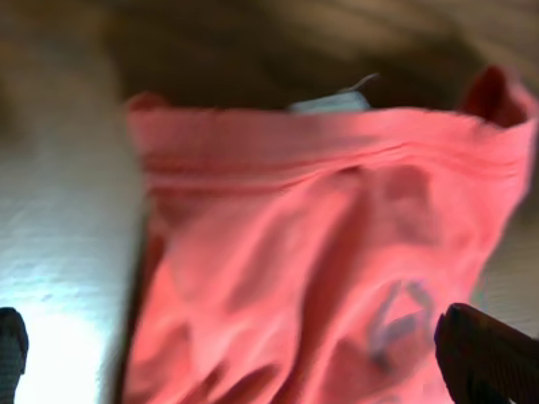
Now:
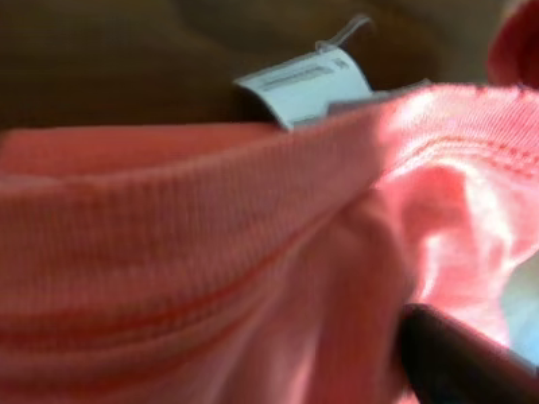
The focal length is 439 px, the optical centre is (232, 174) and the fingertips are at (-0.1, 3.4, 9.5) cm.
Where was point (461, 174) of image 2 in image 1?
[430, 173]
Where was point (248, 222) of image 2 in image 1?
[284, 149]
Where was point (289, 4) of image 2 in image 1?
[324, 66]
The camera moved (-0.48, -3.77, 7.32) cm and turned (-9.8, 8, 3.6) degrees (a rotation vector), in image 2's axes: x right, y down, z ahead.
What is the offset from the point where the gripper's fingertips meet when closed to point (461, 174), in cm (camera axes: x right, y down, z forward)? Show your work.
Same point in image 1: (430, 173)
Lens distortion: small
Without the rotation = (430, 173) rotated by (9.8, -8, -3.6) degrees = (360, 89)
Shift in x = 360 - 461 = -101 px
Pixels from centre = 360 - 232 = 128 px
Depth = (focal length · move right - pixels from centre · move ahead) / shift = (439 · (-0.48) - 128 · 7.32) / (-101) = (-210.72 - 936.96) / (-101) = -1147.68 / (-101) = 11.4 cm
Right of the camera = (x - centre x) · depth / focal length = (461 - 232) · 11.4 / 439 = 5.9 cm
Down from the camera = (y - centre y) · depth / focal length = (174 - 174) · 11.4 / 439 = 0.0 cm
From the fingertips = (right, down, depth) - fingertips = (5.9, 0.0, 11.4) - (-0.1, 3.4, 9.5) = (6.0, -3.4, 1.9) cm
Between the fingers? no
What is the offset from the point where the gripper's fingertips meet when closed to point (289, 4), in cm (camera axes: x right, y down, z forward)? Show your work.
Same point in image 1: (324, 66)
Lens distortion: small
Without the rotation = (324, 66) rotated by (9.8, -8, -3.6) degrees = (255, -19)
Shift in x = 255 - 289 = -34 px
Pixels from centre = 255 - 232 = 23 px
Depth = (focal length · move right - pixels from centre · move ahead) / shift = (439 · (-0.48) - 23 · 7.32) / (-34) = (-210.72 - 168.36) / (-34) = -379.08 / (-34) = 11.1 cm
Right of the camera = (x - centre x) · depth / focal length = (289 - 232) · 11.1 / 439 = 1.4 cm
Down from the camera = (y - centre y) · depth / focal length = (4 - 174) · 11.1 / 439 = -4.3 cm
From the fingertips = (right, down, depth) - fingertips = (1.4, -4.3, 11.1) - (-0.1, 3.4, 9.5) = (1.5, -7.7, 1.6) cm
Between the fingers? no
